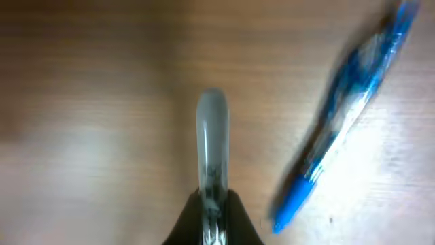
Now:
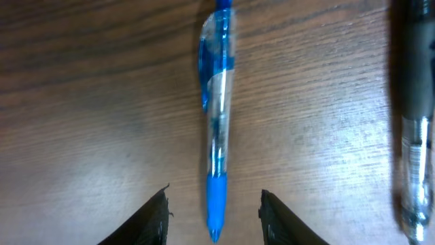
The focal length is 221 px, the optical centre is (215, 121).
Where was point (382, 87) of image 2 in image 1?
out of view
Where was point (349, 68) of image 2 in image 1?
out of view
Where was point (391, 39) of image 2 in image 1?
out of view
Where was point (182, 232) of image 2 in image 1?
hidden
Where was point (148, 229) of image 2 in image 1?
on the gripper
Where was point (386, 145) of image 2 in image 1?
out of view
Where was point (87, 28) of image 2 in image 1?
[238, 26]
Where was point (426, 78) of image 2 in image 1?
out of view
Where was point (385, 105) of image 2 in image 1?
out of view
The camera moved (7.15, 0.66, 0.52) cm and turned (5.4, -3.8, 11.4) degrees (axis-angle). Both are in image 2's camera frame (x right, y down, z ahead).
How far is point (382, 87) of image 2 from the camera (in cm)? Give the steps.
Match in image 1: out of view, so can't triangulate
Depth by eye ≈ 10.2 cm
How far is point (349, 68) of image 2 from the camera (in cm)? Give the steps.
Match in image 1: out of view, so can't triangulate
Depth by eye ≈ 10.0 cm
